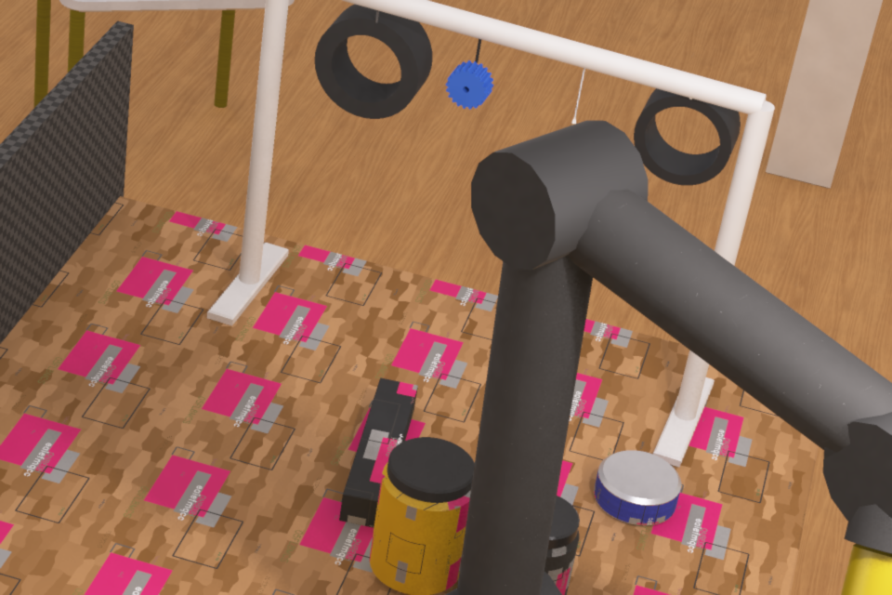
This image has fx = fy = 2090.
how far the roll of tape at x=677, y=161 from the gear at x=469, y=85
(a) 0.09m
(b) 0.23m
(c) 0.15m
b
will need to grip the gear, how wide is it
(a) 0.09m
(b) 0.04m
(c) 0.02m
b
